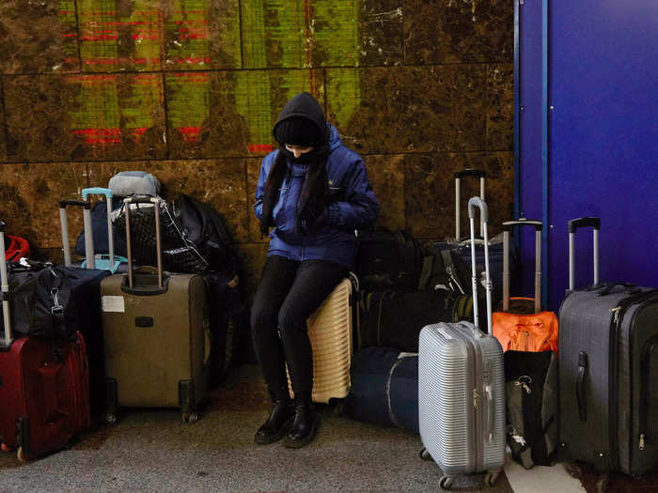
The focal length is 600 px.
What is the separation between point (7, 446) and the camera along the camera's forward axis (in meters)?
2.59

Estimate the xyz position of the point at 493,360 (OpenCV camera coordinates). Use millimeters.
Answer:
(600, 414, 2184)

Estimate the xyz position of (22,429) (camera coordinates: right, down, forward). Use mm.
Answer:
(-1275, 762, 2494)

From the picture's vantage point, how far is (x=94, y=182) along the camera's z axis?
3.79m

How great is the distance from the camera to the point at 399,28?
3645 millimetres

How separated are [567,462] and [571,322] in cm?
58

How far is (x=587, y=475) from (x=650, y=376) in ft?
1.55

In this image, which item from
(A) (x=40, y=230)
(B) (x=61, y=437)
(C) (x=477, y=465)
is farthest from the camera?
(A) (x=40, y=230)

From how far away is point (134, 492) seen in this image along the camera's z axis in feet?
7.54

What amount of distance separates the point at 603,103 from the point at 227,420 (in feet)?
7.61

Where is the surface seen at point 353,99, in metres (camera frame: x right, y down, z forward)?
(0.15, -0.91, 3.71)

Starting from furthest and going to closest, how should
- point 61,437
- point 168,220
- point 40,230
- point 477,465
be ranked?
point 40,230 → point 168,220 → point 61,437 → point 477,465

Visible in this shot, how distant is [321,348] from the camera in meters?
2.92

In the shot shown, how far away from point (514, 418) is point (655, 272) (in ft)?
2.83

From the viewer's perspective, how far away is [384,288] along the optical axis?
3.35 metres

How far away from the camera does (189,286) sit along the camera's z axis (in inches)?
114

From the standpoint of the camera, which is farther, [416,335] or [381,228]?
[381,228]

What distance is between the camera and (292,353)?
2.71 meters

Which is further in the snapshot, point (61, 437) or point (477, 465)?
point (61, 437)

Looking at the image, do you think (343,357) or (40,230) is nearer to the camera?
(343,357)

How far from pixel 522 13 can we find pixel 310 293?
216 centimetres

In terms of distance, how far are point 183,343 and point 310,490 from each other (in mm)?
990

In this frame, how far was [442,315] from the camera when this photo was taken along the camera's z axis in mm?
3033
